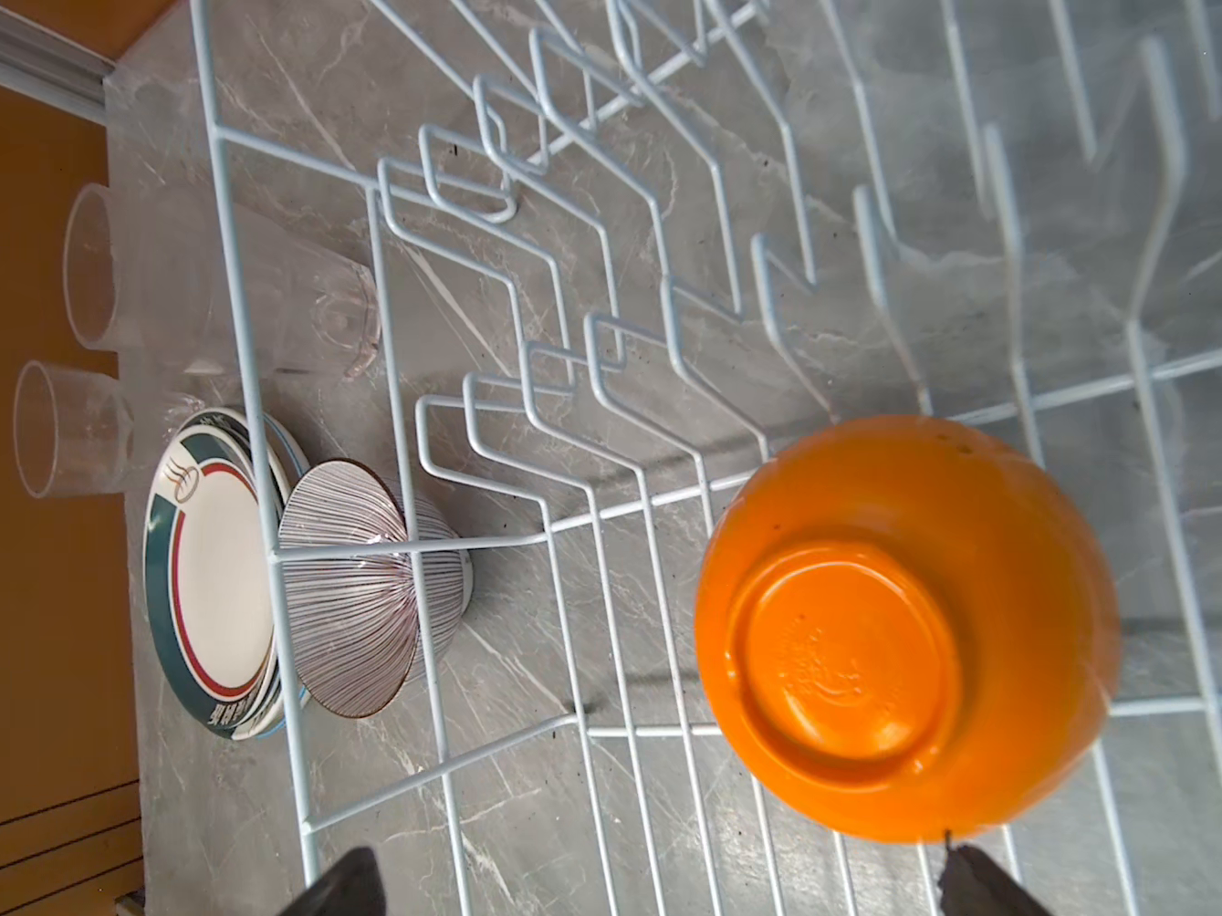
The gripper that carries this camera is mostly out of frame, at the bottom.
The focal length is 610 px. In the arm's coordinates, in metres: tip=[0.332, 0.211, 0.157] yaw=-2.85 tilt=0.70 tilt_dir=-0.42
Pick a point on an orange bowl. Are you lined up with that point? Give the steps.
Orange bowl: at (849, 651)
Going straight down, the gripper lands at: (792, 748)
Offset right in the picture ≈ 0.013 m
Offset up in the picture ≈ 0.023 m
Picture right, in the arm's axes = (cos(yaw), sin(yaw)) = (cos(-2.85), sin(-2.85)) = (-0.958, -0.287)
Picture up, in the arm's axes = (-sin(yaw), cos(yaw)) = (0.287, -0.958)
Move = offset right × picture right + offset up × picture up = 0.013 × (-0.958, -0.287) + 0.023 × (0.287, -0.958) = (-0.006, -0.026) m
Target = tip + move = (0.332, 0.211) + (-0.006, -0.026) = (0.326, 0.185) m
Distance to move = √((-0.006)² + (-0.026)²) = 0.027 m
Lined up (within 0.02 m)? 0.027 ≥ 0.02, so no
